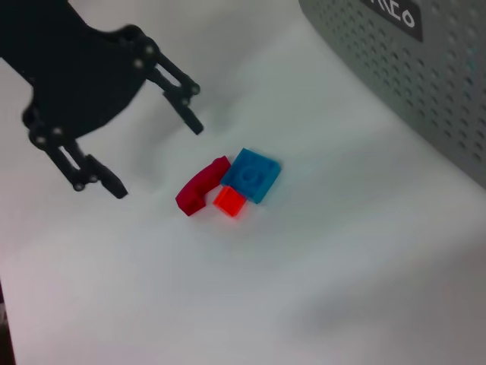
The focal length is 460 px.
**open gripper how much for the blue block at x=252, y=174 (millimetres)?**
Close to 34 mm.

**open gripper how much for the small orange block at x=230, y=201 (millimetres)?**
Close to 19 mm.

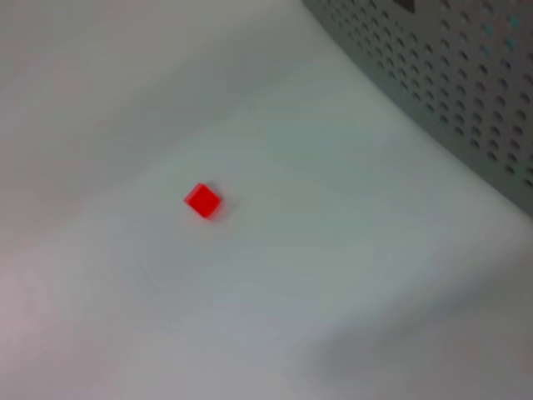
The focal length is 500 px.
**open gripper how much for the red block (millimetres)?**
Close to 19 mm.

